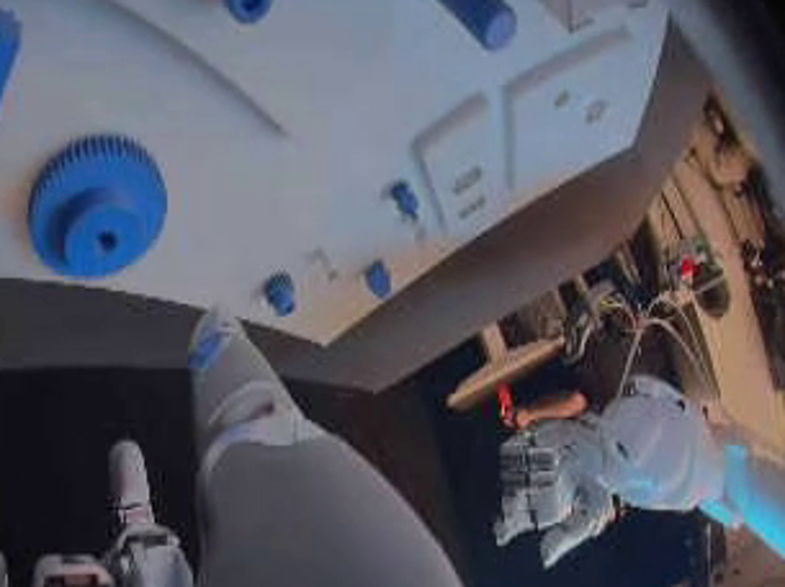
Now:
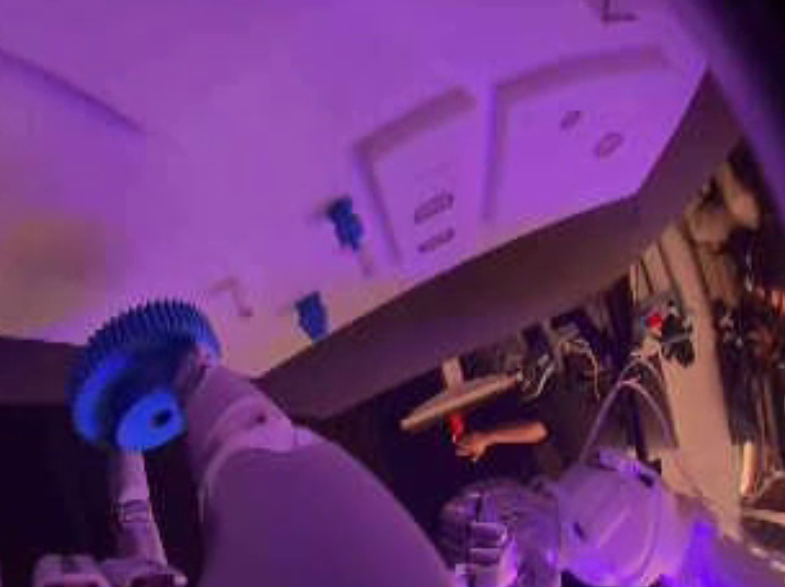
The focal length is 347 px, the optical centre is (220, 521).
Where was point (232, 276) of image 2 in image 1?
[320, 247]
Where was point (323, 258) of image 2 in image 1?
[388, 228]
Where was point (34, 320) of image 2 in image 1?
[175, 280]
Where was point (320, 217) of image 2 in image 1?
[385, 196]
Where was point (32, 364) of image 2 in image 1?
[157, 324]
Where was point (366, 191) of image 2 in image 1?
[419, 174]
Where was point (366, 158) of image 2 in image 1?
[418, 150]
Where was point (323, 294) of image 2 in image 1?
[386, 261]
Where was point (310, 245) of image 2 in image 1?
[377, 218]
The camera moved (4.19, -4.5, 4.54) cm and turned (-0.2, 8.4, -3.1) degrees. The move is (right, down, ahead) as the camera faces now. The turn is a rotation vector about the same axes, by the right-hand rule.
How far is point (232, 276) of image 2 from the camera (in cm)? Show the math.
In image 1: (320, 247)
Lens distortion: too large to triangulate
Depth by eye ~ 17.6 cm
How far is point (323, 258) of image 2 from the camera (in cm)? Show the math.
In image 1: (388, 228)
Lens distortion: too large to triangulate
Depth by eye ~ 18.0 cm
